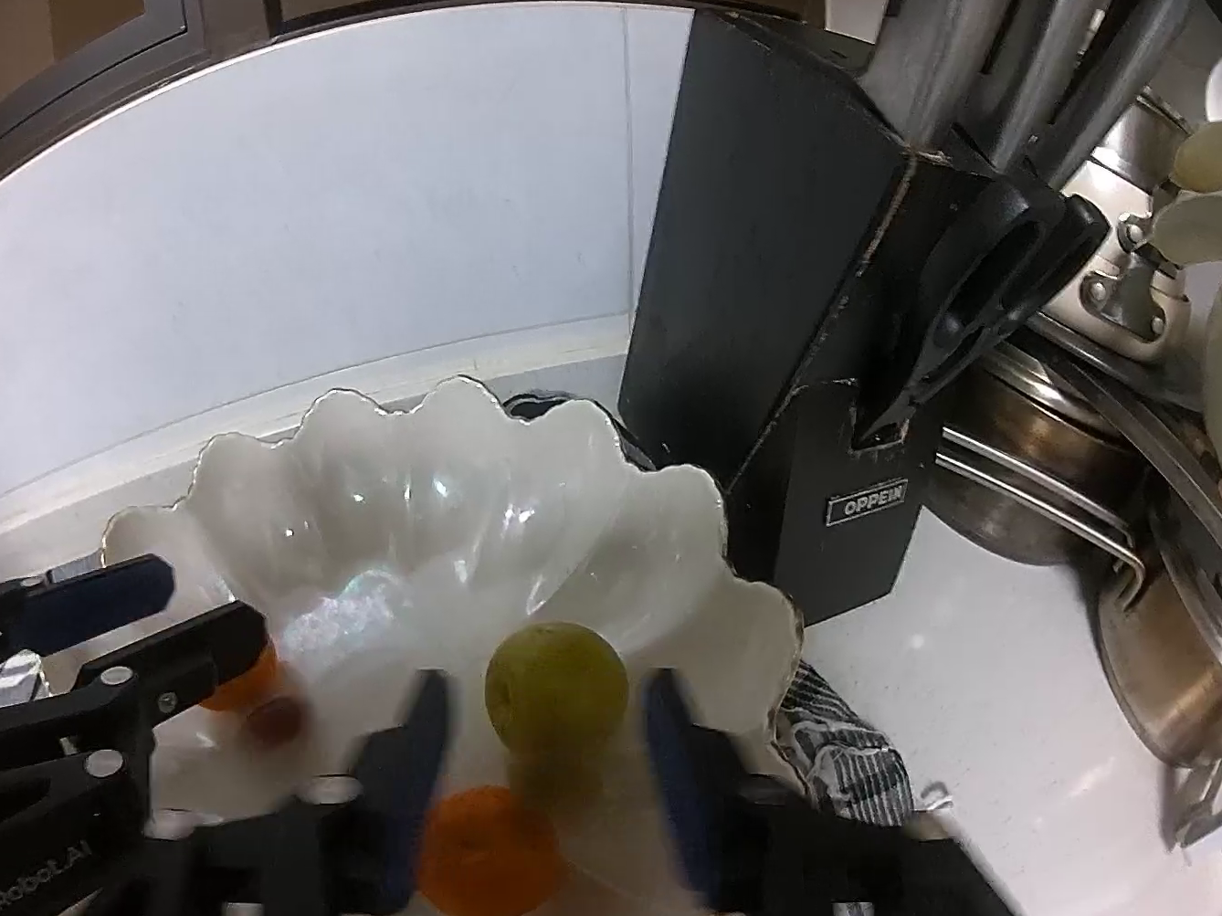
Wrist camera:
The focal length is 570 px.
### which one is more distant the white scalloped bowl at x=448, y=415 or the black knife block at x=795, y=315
white scalloped bowl

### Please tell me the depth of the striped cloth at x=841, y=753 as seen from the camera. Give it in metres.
0.184

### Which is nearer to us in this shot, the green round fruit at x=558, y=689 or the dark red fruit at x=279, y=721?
green round fruit

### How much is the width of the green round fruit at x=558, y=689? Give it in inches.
1.8

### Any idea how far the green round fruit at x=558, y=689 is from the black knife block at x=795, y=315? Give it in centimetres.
13.0

